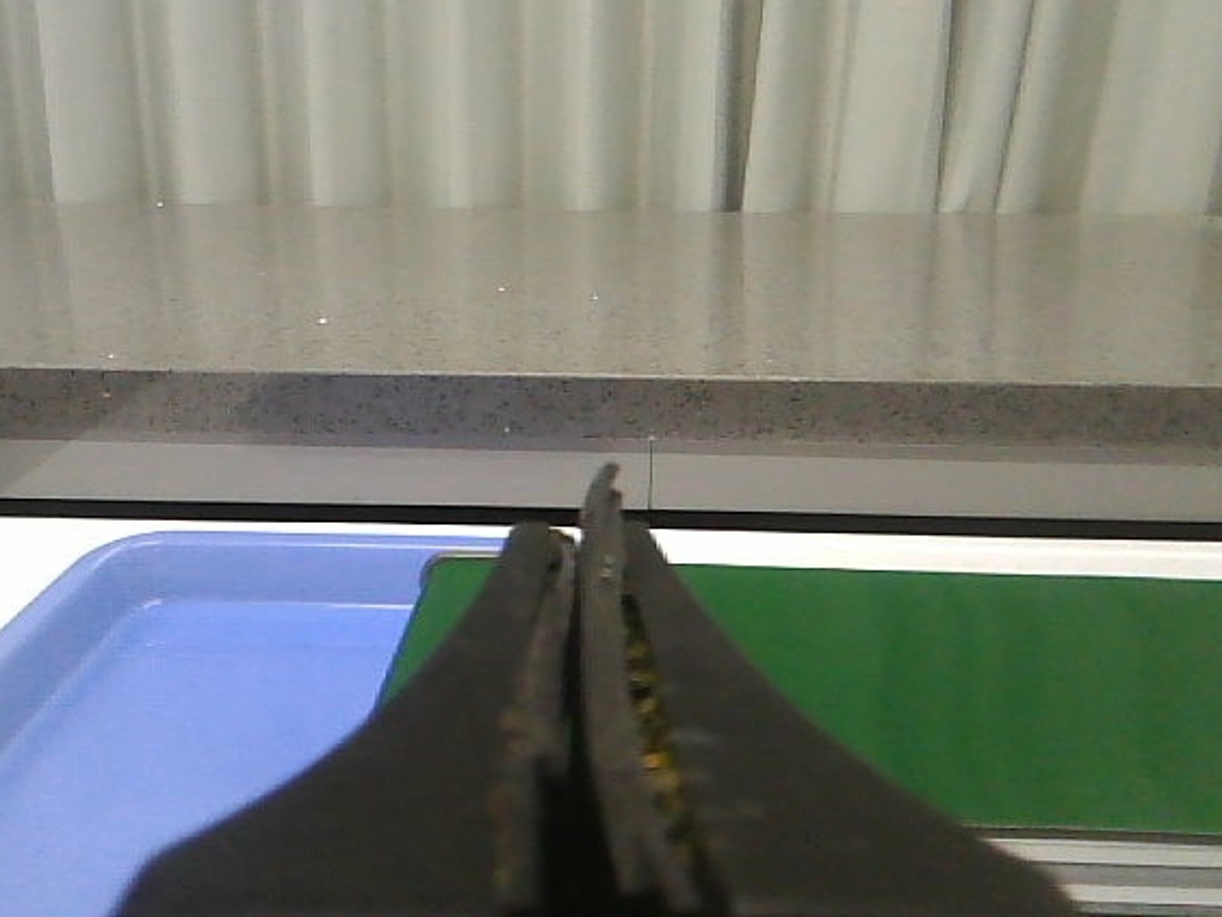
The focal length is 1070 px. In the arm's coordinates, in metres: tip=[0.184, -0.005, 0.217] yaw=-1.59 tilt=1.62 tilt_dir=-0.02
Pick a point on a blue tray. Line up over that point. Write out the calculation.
Blue tray: at (126, 701)
Going straight down, the gripper lands: below the image
Gap right in the image ≈ -0.181 m
Gap up in the image ≈ 0.282 m
Image right, in the arm's axes = (cos(yaw), sin(yaw)) = (cos(-1.59), sin(-1.59)) = (-0.019, -1.000)
Image up, in the arm's axes = (-sin(yaw), cos(yaw)) = (1.000, -0.019)
Move = gap right · image right + gap up · image up = -0.181 · (-0.019, -1.000) + 0.282 · (1.000, -0.019) = (0.285, 0.176) m
Target = tip + move = (0.184, -0.005) + (0.285, 0.176) = (0.469, 0.171) m
Distance to move = √(0.285² + 0.176²) = 0.335 m
Lined up already (within 0.02 m)? 0.335 ≥ 0.02, so no
